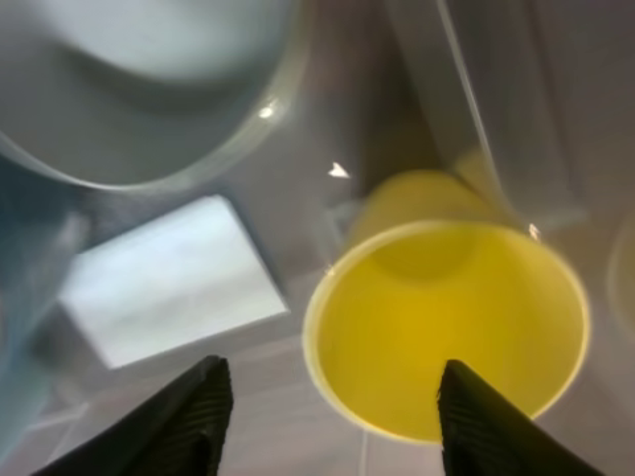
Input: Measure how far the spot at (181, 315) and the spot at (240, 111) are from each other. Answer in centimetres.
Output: 12.9 cm
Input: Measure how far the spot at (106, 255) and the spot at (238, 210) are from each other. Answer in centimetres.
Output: 8.3 cm
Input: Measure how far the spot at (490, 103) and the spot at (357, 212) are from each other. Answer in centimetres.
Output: 7.5 cm
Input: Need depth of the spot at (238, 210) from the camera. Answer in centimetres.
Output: 21.5 cm
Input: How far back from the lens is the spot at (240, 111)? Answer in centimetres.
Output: 17.1 cm
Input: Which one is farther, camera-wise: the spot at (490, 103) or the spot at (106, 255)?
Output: the spot at (106, 255)
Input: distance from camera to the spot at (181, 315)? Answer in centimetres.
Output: 24.6 cm
